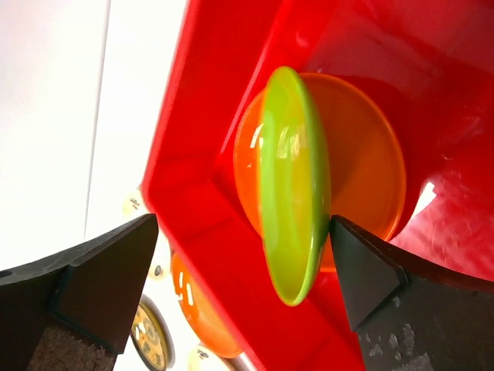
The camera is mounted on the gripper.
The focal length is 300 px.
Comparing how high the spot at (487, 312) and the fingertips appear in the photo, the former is lower.
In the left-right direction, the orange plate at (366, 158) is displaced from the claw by 72 millimeters right.
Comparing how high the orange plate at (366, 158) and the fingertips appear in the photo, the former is higher.
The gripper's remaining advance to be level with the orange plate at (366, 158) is 46 millimeters.
